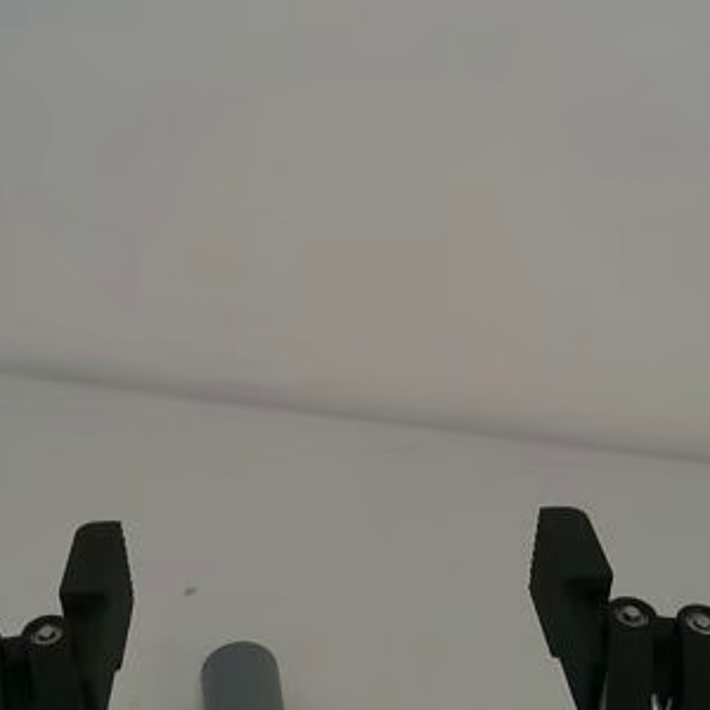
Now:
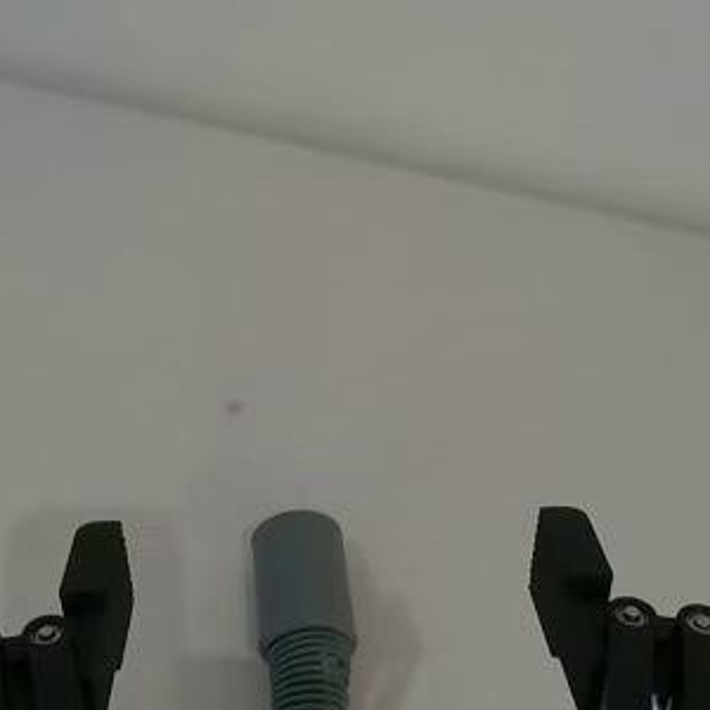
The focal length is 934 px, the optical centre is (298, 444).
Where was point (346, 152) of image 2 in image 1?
[284, 402]
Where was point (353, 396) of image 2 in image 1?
[293, 577]
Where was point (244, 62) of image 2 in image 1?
[197, 337]
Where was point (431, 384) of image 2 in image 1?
[359, 565]
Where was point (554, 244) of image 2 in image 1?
[459, 459]
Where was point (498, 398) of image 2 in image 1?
[416, 573]
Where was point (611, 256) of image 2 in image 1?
[507, 465]
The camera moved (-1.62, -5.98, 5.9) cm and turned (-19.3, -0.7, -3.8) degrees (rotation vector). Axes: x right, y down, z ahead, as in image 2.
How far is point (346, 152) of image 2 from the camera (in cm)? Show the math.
Match in image 1: (284, 402)
Lens distortion: small
With the camera's turn undone = (284, 402) rotated by (19.3, 0.7, 3.8) degrees = (309, 69)
Shift in y = 69 - 152 = -83 px
Pixels from centre = 69 - 444 = -375 px
Depth = (focal length * move down - pixels from centre * move ahead) / shift = (934 * (-5.98) - (-375) * 5.9) / (-83) = (-5585.32 - (-2212.5)) / (-83) = -3372.82 / (-83) = 40.6 cm
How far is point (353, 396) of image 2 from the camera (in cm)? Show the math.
Match in image 1: (293, 577)
Lens distortion: small
With the camera's turn undone = (293, 577) rotated by (19.3, 0.7, 3.8) degrees = (306, 259)
Shift in y = 259 - 396 = -137 px
Pixels from centre = 259 - 444 = -185 px
Depth = (focal length * move down - pixels from centre * move ahead) / shift = (934 * (-5.98) - (-185) * 5.9) / (-137) = (-5585.32 - (-1091.5)) / (-137) = -4493.82 / (-137) = 32.8 cm
